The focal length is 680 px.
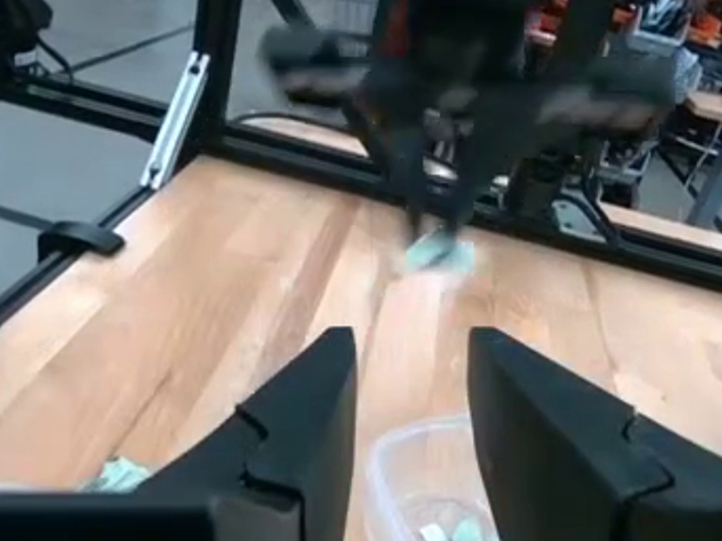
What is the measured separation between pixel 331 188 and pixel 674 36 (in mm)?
1737

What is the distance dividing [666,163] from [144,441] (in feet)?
11.820

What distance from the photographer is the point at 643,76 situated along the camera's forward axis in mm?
277

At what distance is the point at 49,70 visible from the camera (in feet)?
2.494

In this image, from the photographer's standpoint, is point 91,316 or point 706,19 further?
point 706,19

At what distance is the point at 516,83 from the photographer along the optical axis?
11.56 inches

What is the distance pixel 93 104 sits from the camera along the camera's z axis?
0.744 meters

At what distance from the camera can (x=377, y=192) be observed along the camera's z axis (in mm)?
720

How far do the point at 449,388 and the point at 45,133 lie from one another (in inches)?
106.07

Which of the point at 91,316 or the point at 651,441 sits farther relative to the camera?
the point at 91,316

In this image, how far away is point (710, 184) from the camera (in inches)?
99.36

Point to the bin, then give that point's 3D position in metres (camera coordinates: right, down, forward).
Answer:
[398,512], at (0.020, 0.130, 0.372)

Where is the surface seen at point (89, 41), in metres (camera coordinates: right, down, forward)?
(-1.441, -1.216, 3.499)

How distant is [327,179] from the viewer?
0.722 m

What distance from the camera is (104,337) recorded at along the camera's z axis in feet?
1.441

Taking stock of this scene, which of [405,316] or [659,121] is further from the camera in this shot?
[405,316]

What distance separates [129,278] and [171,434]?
163 millimetres

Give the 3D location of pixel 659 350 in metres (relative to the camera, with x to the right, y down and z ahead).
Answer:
(0.253, 0.067, 0.585)
